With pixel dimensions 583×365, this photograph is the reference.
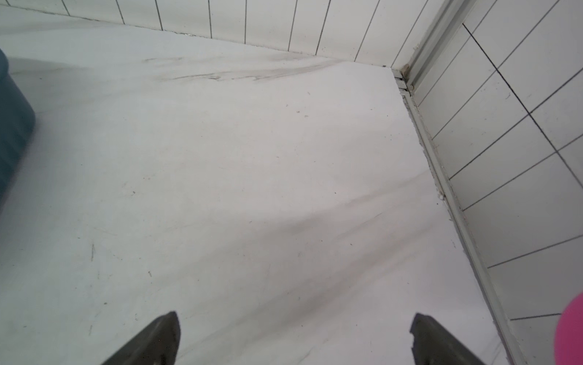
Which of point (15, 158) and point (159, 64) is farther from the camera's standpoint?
point (159, 64)

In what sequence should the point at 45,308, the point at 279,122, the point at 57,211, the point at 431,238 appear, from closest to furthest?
the point at 45,308, the point at 57,211, the point at 431,238, the point at 279,122

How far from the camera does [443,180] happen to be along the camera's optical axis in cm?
36.2

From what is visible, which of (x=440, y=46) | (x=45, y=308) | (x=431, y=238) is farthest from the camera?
(x=440, y=46)

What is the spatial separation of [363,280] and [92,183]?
283 mm

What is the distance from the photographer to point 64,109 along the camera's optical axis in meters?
0.28

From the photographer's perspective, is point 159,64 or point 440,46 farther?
point 440,46

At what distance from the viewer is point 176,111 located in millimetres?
311

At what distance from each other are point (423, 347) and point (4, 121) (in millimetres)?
343

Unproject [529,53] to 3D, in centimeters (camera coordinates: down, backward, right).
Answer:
(-15.1, -30.8, 29.9)

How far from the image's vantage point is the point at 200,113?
0.32 metres

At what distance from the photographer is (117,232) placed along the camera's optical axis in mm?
223

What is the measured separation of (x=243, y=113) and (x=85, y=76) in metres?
0.20

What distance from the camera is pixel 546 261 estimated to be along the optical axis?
0.27 meters

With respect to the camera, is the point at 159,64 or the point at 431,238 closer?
the point at 431,238

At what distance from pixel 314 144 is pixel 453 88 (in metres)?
0.28

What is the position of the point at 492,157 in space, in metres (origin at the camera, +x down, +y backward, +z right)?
(-0.033, -0.341, 0.283)

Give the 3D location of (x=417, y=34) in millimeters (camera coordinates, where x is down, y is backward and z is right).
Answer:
(-236, -424, 217)

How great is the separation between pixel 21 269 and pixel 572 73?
55.4 centimetres

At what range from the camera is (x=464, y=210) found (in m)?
0.37

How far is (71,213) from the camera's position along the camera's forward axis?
0.22 m

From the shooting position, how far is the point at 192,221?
0.24m

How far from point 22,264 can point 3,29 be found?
0.33m
